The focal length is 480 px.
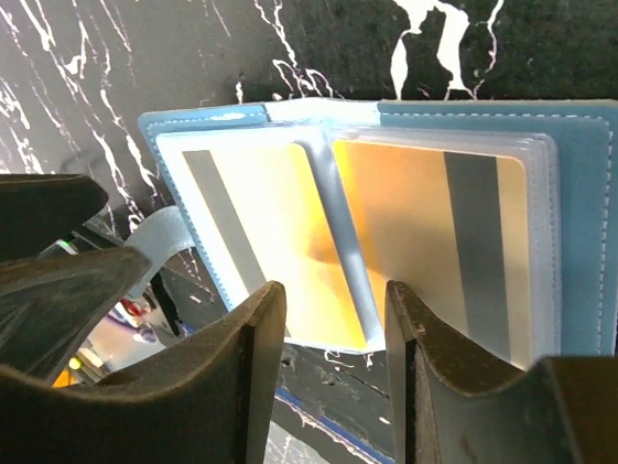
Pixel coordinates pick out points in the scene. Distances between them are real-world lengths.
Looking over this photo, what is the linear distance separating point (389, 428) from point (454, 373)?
187mm

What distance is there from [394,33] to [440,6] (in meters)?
0.01

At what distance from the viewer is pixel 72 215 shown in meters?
0.19

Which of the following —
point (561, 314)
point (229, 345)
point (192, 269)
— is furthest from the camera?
point (192, 269)

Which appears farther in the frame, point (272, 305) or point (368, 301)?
point (368, 301)

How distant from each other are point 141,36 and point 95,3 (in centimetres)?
2.7

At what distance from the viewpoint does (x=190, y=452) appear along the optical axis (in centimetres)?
6.5

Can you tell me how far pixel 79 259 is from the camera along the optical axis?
0.15 m

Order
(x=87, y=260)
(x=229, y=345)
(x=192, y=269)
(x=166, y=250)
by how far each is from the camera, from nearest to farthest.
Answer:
(x=229, y=345)
(x=87, y=260)
(x=166, y=250)
(x=192, y=269)

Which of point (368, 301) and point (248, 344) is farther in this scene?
point (368, 301)

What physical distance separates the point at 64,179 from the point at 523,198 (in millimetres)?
161

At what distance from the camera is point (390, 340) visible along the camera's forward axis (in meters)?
0.12

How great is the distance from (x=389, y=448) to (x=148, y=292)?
0.682ft

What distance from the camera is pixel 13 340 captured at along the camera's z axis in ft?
0.48

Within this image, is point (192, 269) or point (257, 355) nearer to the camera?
point (257, 355)

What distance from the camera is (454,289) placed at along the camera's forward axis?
132mm

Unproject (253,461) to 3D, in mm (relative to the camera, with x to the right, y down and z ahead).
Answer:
(-12, 49, 103)

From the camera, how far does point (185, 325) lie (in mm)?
372

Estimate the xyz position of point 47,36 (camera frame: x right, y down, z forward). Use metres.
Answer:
(-0.124, -0.093, 0.241)

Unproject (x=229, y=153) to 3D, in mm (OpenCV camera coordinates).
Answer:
(-24, -25, 154)

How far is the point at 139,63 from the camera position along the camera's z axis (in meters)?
0.20

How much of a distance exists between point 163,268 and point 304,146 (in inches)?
8.75

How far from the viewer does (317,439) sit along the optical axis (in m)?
0.31
